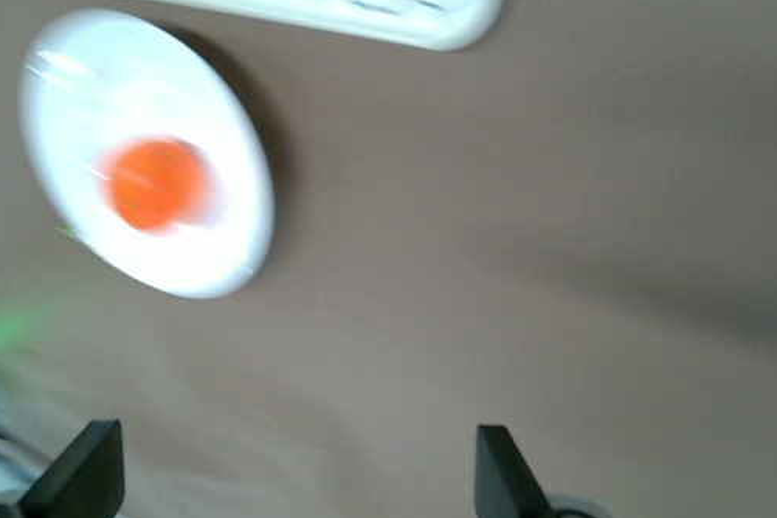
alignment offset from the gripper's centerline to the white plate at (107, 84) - 17 cm to the left and 13 cm up
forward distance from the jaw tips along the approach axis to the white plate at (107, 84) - 32 cm
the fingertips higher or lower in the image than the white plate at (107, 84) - lower
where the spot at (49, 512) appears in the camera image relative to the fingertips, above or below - below
